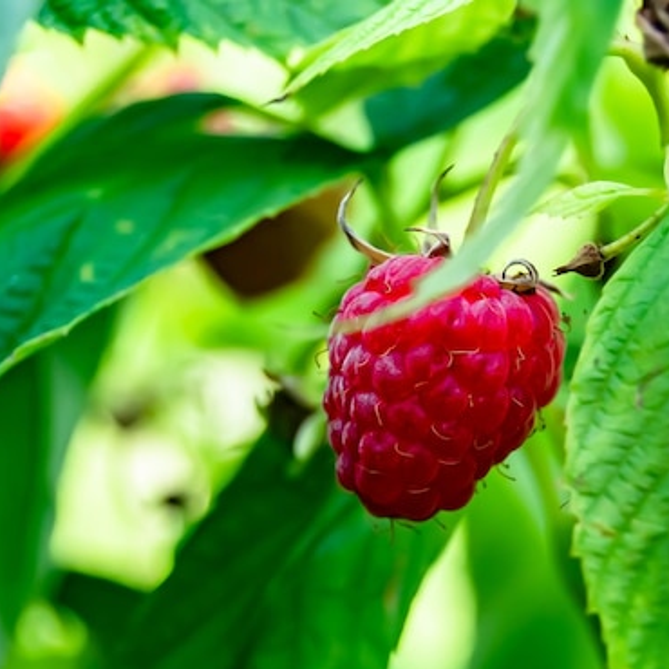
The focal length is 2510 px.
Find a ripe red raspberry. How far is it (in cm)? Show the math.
Pixel: (436, 387)
Opposite edges: (353, 490), (534, 281)
Size in pixels = sqrt((534 - 353)^2 + (490 - 281)^2) = 276 px
Actual size ≈ 2.2 cm
Depth = focal length * actual size / size in pixels = 2510 * 2.2 / 276 = 20.0 cm
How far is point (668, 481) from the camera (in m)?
0.191
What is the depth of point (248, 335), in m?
0.336
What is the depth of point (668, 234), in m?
0.198
